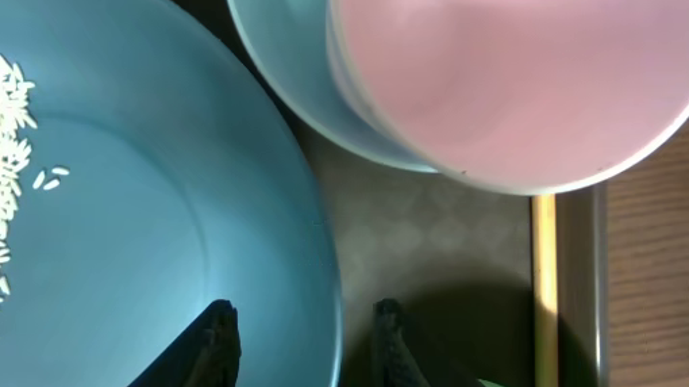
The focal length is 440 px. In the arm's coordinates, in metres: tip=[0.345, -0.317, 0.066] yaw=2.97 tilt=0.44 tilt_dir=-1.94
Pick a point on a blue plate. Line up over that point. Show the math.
Blue plate: at (179, 225)
Going straight down, the gripper lands at: (285, 273)
Gap right in the image ≈ -0.037 m
Gap up in the image ≈ 0.012 m
Image right, in the arm's axes = (cos(yaw), sin(yaw)) = (cos(2.97), sin(2.97)) = (-0.985, 0.171)
Image up, in the arm's axes = (-sin(yaw), cos(yaw)) = (-0.171, -0.985)
Move = gap right × image right + gap up × image up = -0.037 × (-0.985, 0.171) + 0.012 × (-0.171, -0.985) = (0.034, -0.018) m
New position = tip + move = (0.345, -0.317) + (0.034, -0.018) = (0.379, -0.335) m
Length of the move = √(0.034² + (-0.018)²) = 0.038 m
Lined up to begin with (within 0.02 m)? 0.038 ≥ 0.02, so no
